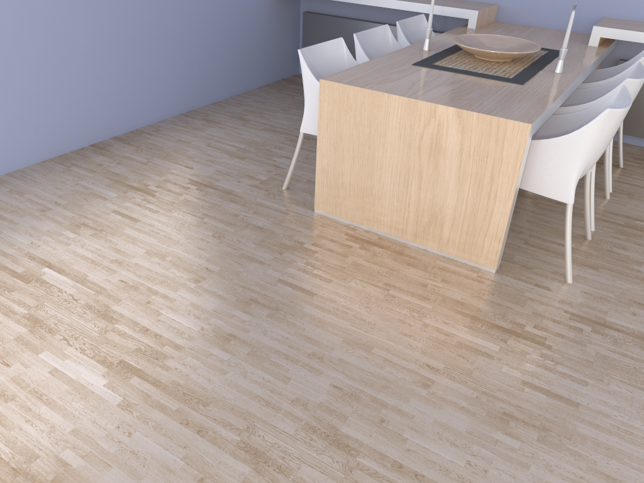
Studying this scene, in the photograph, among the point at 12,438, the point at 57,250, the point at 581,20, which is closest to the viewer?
the point at 12,438

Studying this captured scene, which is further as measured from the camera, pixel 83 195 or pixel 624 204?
pixel 624 204

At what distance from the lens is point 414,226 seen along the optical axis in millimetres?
2716

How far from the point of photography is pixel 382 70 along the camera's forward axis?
2856mm

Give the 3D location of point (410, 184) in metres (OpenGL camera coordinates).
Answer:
(0.42, 0.27, -2.63)

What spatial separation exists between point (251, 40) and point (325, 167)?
239 cm

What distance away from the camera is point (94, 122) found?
3.67 metres

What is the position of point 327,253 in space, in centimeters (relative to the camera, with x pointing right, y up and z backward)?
(3, -6, -267)

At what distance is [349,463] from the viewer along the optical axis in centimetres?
167

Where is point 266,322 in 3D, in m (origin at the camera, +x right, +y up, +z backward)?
(-0.22, -0.32, -2.21)

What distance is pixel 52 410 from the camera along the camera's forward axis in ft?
5.88

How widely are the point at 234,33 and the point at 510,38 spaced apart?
225 cm

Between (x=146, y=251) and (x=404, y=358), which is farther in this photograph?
(x=146, y=251)

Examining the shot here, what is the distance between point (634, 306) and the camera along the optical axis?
241 centimetres

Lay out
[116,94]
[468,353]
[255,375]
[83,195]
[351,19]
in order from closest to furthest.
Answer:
[255,375] → [468,353] → [83,195] → [116,94] → [351,19]

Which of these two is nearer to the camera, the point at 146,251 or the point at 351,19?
the point at 146,251

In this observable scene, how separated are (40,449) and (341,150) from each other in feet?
5.89

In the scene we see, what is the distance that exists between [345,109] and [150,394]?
5.07ft

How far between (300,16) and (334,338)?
3.96 metres

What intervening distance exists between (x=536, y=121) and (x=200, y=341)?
5.24ft

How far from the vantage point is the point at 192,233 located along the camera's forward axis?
278 centimetres

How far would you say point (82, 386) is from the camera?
188cm

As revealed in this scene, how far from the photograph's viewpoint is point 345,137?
2.72 m
